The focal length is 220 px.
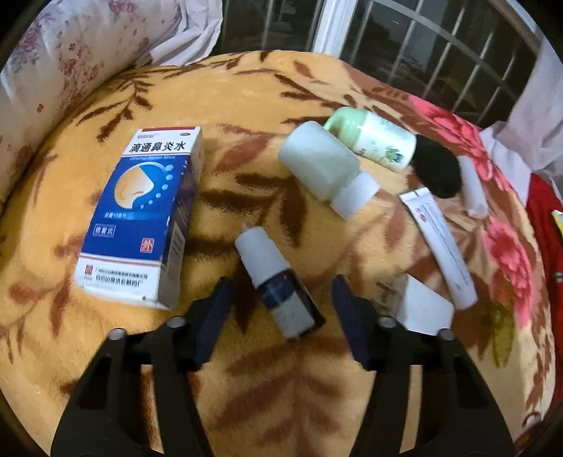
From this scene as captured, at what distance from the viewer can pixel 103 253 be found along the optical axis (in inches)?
2.91

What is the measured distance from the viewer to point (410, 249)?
0.487 ft

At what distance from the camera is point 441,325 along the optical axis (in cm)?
10.5

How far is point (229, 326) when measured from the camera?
0.104 metres

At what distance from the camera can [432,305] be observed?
0.360ft

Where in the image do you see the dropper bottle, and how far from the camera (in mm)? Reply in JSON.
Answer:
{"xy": [278, 281], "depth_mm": 103}

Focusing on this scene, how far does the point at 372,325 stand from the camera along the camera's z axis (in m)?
0.075

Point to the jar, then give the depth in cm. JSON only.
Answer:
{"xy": [323, 165], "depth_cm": 13.4}

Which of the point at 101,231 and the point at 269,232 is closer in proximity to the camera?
the point at 101,231

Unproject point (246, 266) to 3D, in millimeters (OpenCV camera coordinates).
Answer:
(-19, 20, 111)

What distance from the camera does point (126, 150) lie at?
0.106 m

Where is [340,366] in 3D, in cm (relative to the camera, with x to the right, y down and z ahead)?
(3.3, 7.9, 10.3)

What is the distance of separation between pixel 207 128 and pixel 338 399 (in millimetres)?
235

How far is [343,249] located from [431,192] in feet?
0.495

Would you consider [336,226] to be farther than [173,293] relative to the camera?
Yes

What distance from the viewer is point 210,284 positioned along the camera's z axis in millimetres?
111

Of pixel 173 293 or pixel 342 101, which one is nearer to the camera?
pixel 173 293

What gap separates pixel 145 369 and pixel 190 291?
0.054 m

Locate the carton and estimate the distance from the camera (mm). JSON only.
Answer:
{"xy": [140, 225], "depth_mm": 85}

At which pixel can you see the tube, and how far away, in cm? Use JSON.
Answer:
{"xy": [440, 246], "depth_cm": 14.3}

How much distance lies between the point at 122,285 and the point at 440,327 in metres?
0.180
